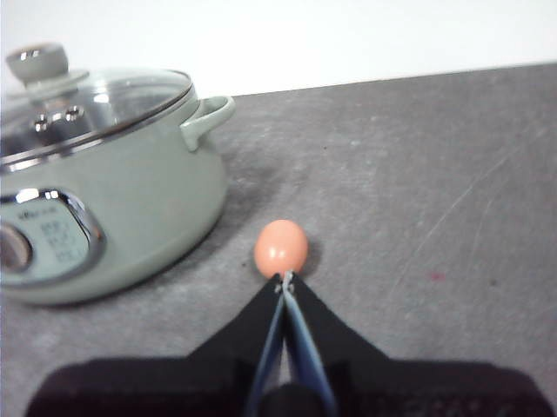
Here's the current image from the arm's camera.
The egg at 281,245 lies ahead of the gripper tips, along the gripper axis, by 16.1 centimetres.
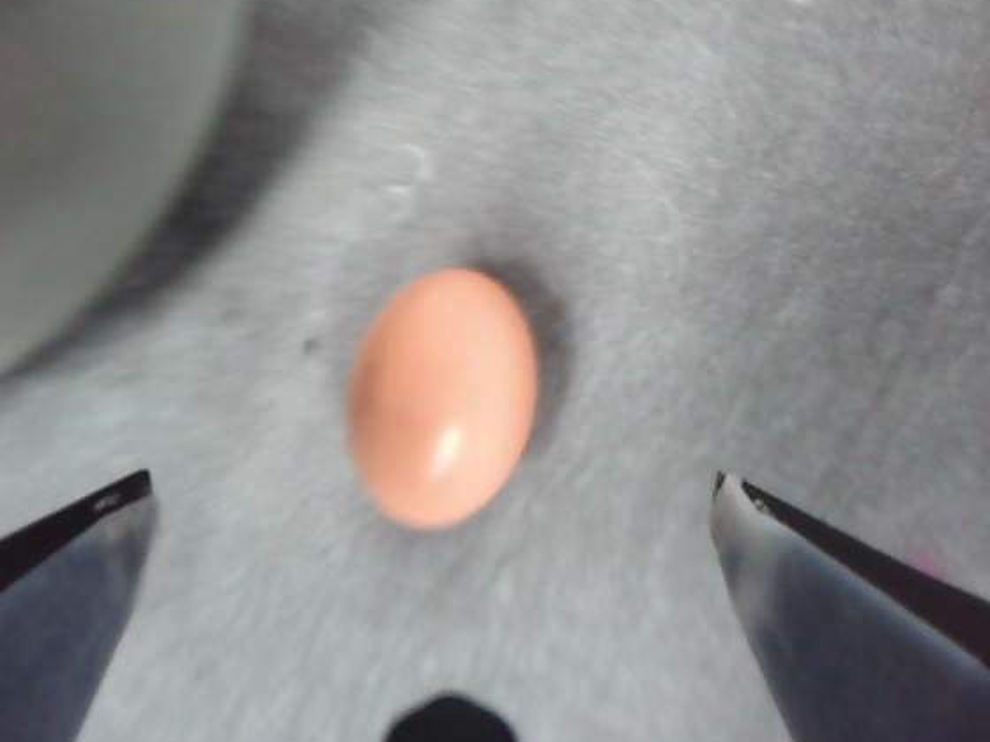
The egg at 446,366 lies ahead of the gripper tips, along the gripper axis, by 4.5 centimetres.
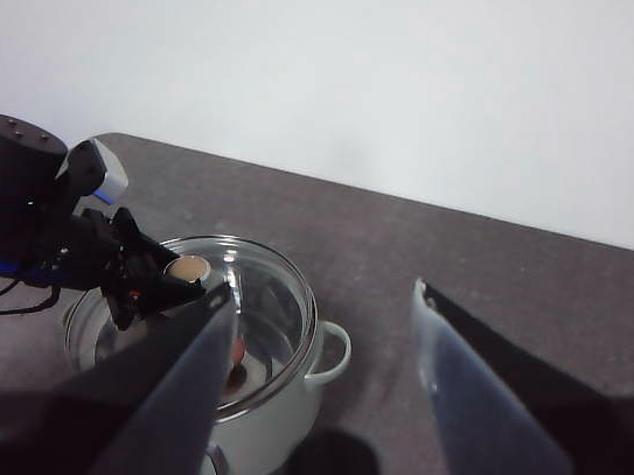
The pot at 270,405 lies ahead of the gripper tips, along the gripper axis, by 25.0 centimetres.
